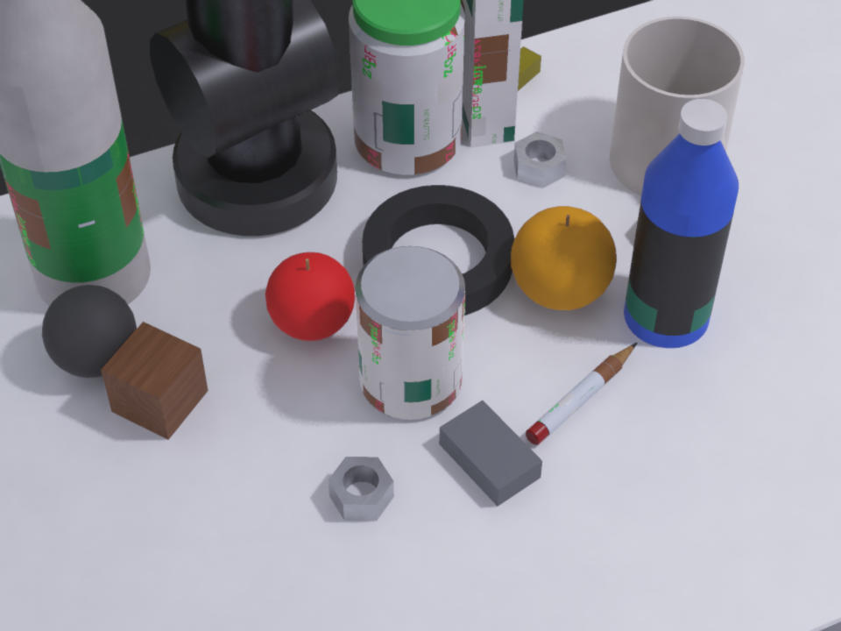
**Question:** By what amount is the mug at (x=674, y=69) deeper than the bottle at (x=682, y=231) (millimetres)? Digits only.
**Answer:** 200

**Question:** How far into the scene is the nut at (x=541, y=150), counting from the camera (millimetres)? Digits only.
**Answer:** 1297

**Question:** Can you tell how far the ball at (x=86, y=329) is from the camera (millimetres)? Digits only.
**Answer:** 1115

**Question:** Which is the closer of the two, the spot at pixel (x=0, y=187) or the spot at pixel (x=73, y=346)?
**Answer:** spot at pixel (x=73, y=346)

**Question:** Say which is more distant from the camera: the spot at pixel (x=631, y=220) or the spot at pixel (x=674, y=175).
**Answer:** spot at pixel (x=631, y=220)

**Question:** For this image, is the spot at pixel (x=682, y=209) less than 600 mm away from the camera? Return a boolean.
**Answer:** False

